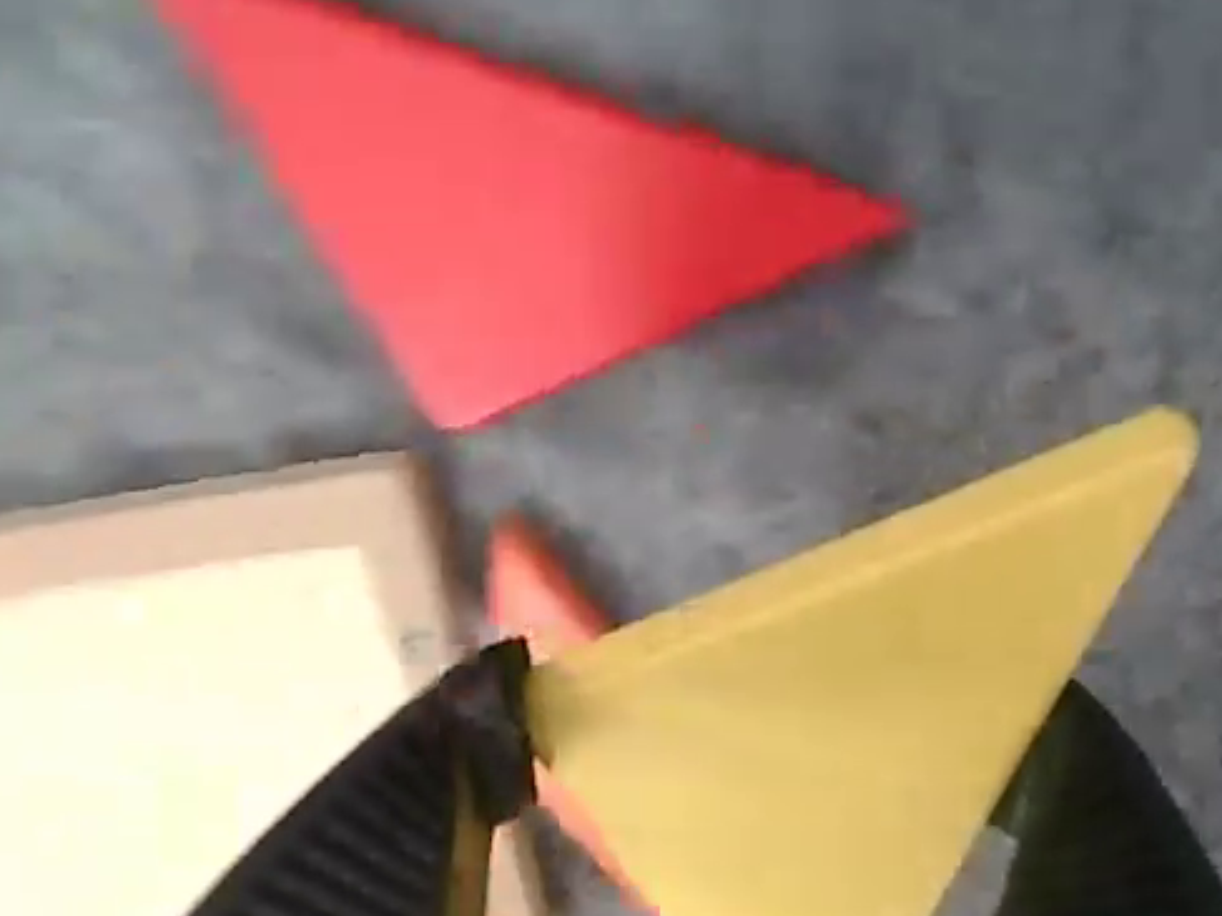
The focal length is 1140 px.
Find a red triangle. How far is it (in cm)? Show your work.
Position in the image: (520, 229)
Edge pixels: (414, 388), (525, 74)
Span in pixels = √((525 - 414)² + (388 - 74)²) = 333 px
True span ≈ 4.3 cm
Distance = focal length · true span / span in pixels = 1140 · 4.3 / 333 = 14.7 cm
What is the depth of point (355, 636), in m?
0.174
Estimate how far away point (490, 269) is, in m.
0.146
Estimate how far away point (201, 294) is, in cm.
16.0
